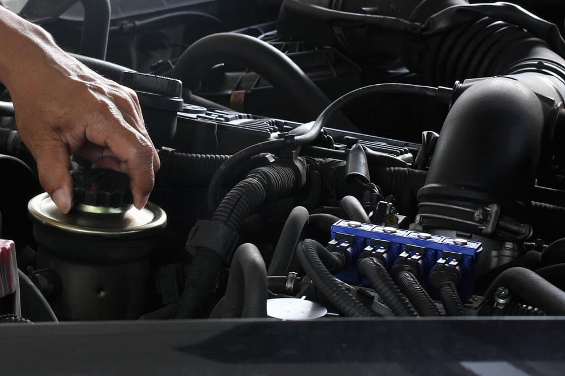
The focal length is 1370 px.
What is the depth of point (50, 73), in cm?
120.1
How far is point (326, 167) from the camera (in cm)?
120.0
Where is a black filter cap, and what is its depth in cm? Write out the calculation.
Location: (101, 188)
Opposite edges: (73, 181), (130, 193)
Apparent span = √((130 − 73)² + (193 − 181)²) = 58 px
Actual span ≈ 4.9 cm
Depth = focal length × actual span / apparent span = 1370 × 4.9 / 58 = 115.7 cm
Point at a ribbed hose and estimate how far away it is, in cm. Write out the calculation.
Location: (232, 220)
Opposite edges: (175, 316), (281, 164)
Apparent span = √((281 − 175)² + (316 − 164)²) = 185 px
Actual span ≈ 15.0 cm
Depth = focal length × actual span / apparent span = 1370 × 15.0 / 185 = 111.1 cm
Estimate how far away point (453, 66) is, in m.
1.429
